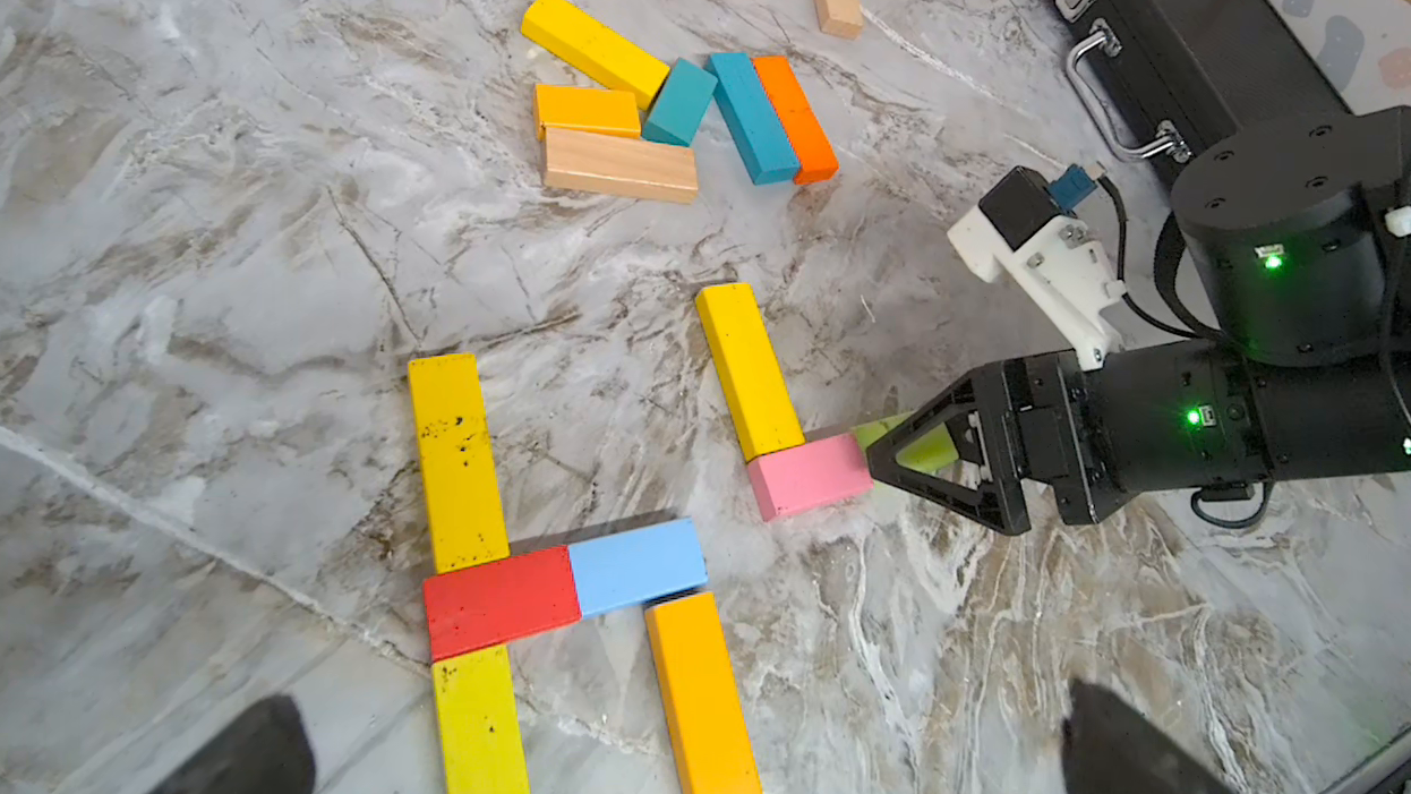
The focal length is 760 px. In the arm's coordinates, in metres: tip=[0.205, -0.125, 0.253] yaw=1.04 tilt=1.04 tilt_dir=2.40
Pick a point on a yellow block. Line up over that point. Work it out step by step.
Yellow block: at (723, 792)
Where the gripper would land: (473, 765)
Offset right in the picture ≈ 0.099 m
Offset up in the picture ≈ -0.008 m
Picture right, in the arm's axes = (cos(yaw), sin(yaw)) = (cos(1.04), sin(1.04)) = (0.506, 0.862)
Picture up, in the arm's axes = (-sin(yaw), cos(yaw)) = (-0.862, 0.506)
Move = offset right × picture right + offset up × picture up = 0.099 × (0.506, 0.862) + (-0.008) × (-0.862, 0.506) = (0.057, 0.081) m
Goal = tip + move = (0.205, -0.125) + (0.057, 0.081) = (0.262, -0.044) m
Length of the move = √(0.057² + 0.081²) = 0.099 m
Already lined up (within 0.02 m)? 0.099 ≥ 0.02, so no
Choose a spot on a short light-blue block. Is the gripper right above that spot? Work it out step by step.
Short light-blue block: at (640, 565)
Where the gripper would land: (473, 765)
Offset right in the picture ≈ 0.062 m
Offset up in the picture ≈ 0.071 m
Picture right, in the arm's axes = (cos(yaw), sin(yaw)) = (cos(1.04), sin(1.04)) = (0.506, 0.862)
Picture up, in the arm's axes = (-sin(yaw), cos(yaw)) = (-0.862, 0.506)
Move = offset right × picture right + offset up × picture up = 0.062 × (0.506, 0.862) + 0.071 × (-0.862, 0.506) = (-0.030, 0.089) m
Goal = tip + move = (0.205, -0.125) + (-0.030, 0.089) = (0.175, -0.036) m
Length of the move = √((-0.030)² + 0.089²) = 0.094 m
Lined up (within 0.02 m)? 0.094 ≥ 0.02, so no
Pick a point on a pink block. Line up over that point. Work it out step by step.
Pink block: at (813, 476)
Where the gripper would land: (473, 765)
Offset right in the picture ≈ 0.150 m
Offset up in the picture ≈ 0.118 m
Picture right, in the arm's axes = (cos(yaw), sin(yaw)) = (cos(1.04), sin(1.04)) = (0.506, 0.862)
Picture up, in the arm's axes = (-sin(yaw), cos(yaw)) = (-0.862, 0.506)
Move = offset right × picture right + offset up × picture up = 0.150 × (0.506, 0.862) + 0.118 × (-0.862, 0.506) = (-0.026, 0.189) m
Goal = tip + move = (0.205, -0.125) + (-0.026, 0.189) = (0.179, 0.064) m
Length of the move = √((-0.026)² + 0.189²) = 0.191 m
Already lined up (within 0.02 m)? 0.191 ≥ 0.02, so no
